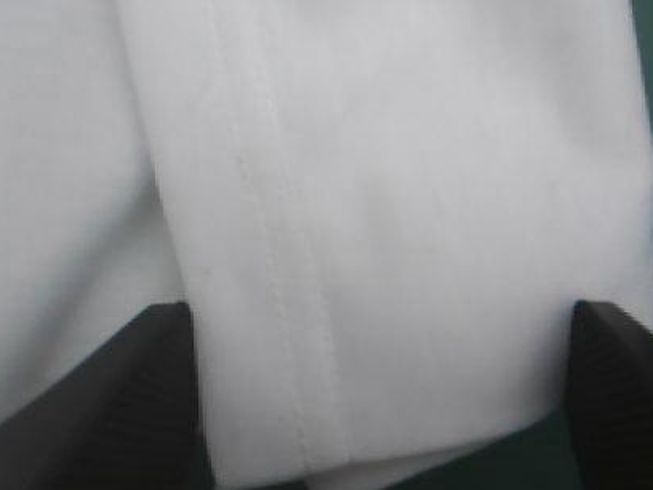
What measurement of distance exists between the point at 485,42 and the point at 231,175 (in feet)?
0.162

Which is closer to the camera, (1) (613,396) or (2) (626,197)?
(1) (613,396)

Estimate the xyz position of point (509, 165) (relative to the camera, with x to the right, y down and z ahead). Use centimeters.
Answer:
(3.1, -1.3, 13.2)

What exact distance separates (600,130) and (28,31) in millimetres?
103

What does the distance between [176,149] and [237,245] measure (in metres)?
0.019

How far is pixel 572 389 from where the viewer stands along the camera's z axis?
0.394 ft

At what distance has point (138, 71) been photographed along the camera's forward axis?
0.133m

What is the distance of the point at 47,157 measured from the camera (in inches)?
5.62

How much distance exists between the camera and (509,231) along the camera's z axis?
132 mm

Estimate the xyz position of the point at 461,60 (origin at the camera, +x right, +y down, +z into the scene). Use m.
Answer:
(0.023, -0.032, 0.133)

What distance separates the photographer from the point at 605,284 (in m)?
0.135

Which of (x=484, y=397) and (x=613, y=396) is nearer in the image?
(x=613, y=396)

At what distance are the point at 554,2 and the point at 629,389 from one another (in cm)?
6.9

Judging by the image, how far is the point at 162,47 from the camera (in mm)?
132

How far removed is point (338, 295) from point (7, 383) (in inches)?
2.39

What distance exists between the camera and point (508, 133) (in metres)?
0.133

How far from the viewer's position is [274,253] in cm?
13.1

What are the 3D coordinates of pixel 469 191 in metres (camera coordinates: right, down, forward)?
(0.024, -0.009, 0.132)

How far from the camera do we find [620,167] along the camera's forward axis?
13.5cm

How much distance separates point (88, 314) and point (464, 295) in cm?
6.6
